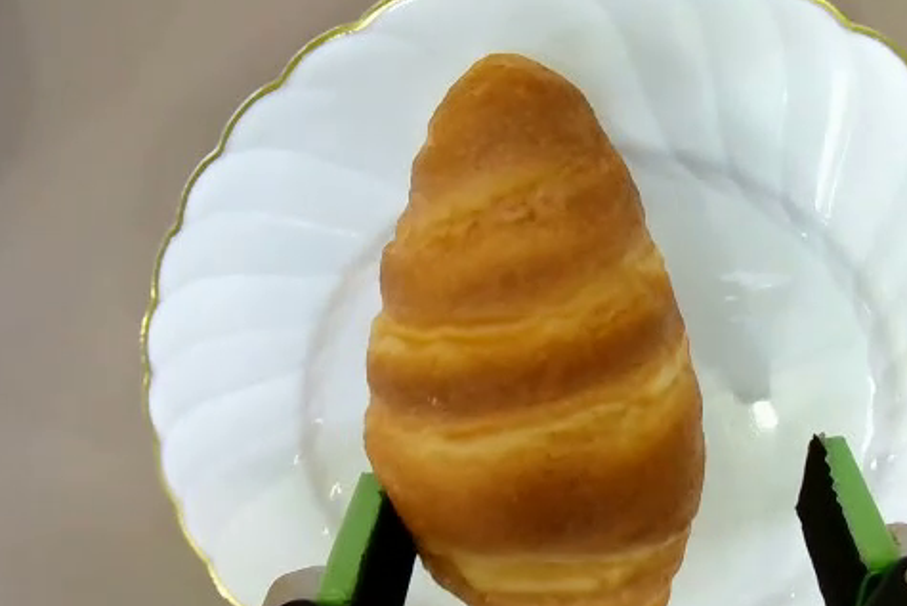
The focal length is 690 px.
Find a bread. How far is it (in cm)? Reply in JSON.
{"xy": [535, 429], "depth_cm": 11.0}
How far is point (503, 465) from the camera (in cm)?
11.0
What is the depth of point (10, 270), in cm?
15.3
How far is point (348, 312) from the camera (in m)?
0.14
